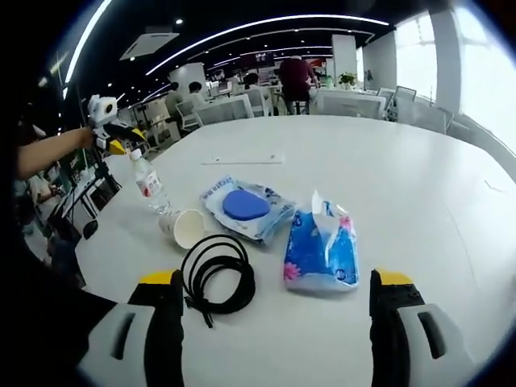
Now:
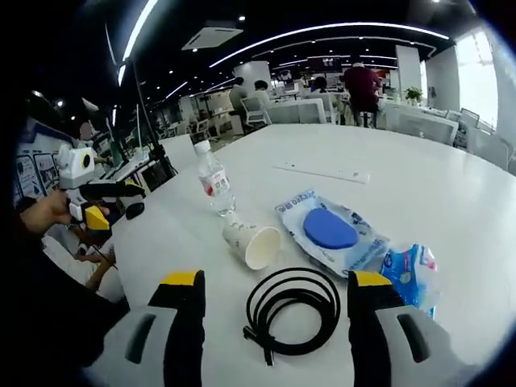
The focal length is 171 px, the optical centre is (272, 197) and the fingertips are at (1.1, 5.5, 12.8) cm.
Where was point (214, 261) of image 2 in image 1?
[157, 251]
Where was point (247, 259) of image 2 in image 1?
[177, 238]
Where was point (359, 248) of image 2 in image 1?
[270, 215]
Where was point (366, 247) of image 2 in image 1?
[276, 214]
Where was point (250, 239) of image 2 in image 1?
[175, 221]
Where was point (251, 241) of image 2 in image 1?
[176, 222]
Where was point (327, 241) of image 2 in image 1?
[242, 214]
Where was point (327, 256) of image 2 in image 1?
[241, 226]
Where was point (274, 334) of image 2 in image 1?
[207, 297]
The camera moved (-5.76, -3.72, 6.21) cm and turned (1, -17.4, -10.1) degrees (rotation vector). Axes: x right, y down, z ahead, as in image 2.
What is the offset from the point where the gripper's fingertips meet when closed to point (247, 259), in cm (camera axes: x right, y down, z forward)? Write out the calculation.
Match in image 1: (177, 238)
Lens distortion: large, but it has little effect on this depth
With the camera's turn undone = (177, 238) rotated by (-1, 17.4, 10.1) degrees = (231, 225)
Shift in y = 225 - 259 = -34 px
Pixels from centre = 225 - 197 = 28 px
Depth = (focal length * move down - pixels from centre * move ahead) / shift = (171 * (-3.72) - 28 * 6.21) / (-34) = (-636.12 - 173.88) / (-34) = -810 / (-34) = 23.8 cm
Right of the camera: about -3.6 cm
Down from the camera: about 9.1 cm
From the fingertips = (right, down, depth) - fingertips = (-3.6, 9.1, 23.8) - (1.1, 5.5, 12.8) = (-4.7, 3.6, 11.0) cm
Would closing now pinch that exact spot? no
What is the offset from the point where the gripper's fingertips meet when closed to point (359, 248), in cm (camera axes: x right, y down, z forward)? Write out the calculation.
Match in image 1: (270, 215)
Lens distortion: too large to triangulate
Depth: about 24.9 cm
Right of the camera: about 14.4 cm
Down from the camera: about 8.5 cm
From the fingertips = (right, down, depth) - fingertips = (14.4, 8.5, 24.9) - (1.1, 5.5, 12.8) = (13.3, 3.0, 12.1) cm
Would closing now pinch that exact spot? no
